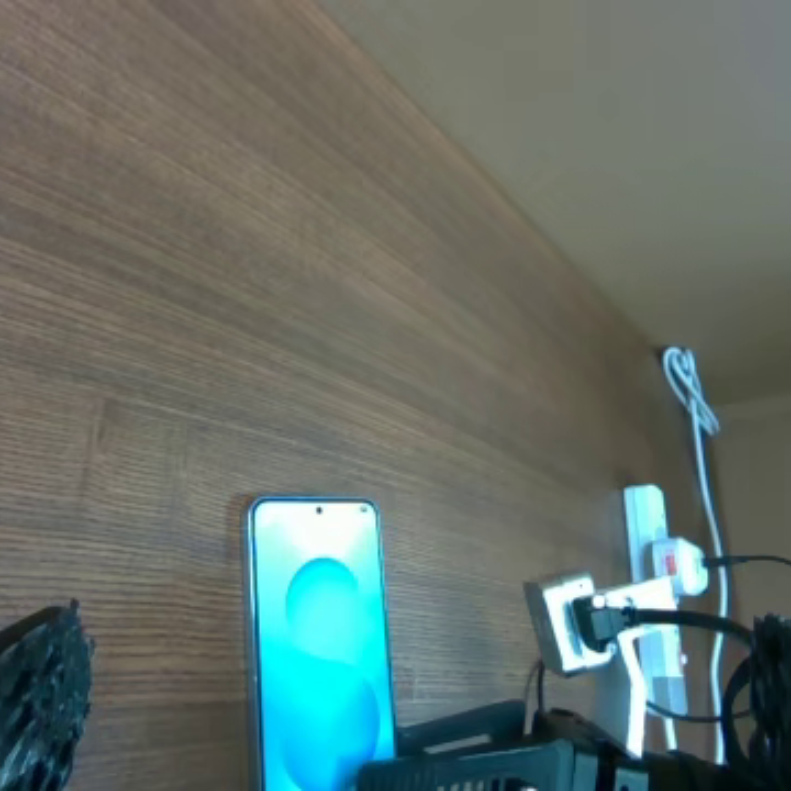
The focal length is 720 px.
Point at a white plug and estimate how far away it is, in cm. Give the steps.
Location: (680, 561)
Opposite edges: (656, 540), (705, 588)
Apparent span = √((705 − 656)² + (588 − 540)²) = 69 px
Physical span ≈ 6.1 cm
Depth = focal length × physical span ÷ apparent span = 720 × 6.1 ÷ 69 = 63.7 cm
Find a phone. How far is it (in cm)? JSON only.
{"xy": [317, 627], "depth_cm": 30.3}
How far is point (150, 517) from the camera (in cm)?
25.9
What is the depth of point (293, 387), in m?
0.337
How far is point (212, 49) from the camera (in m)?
0.342
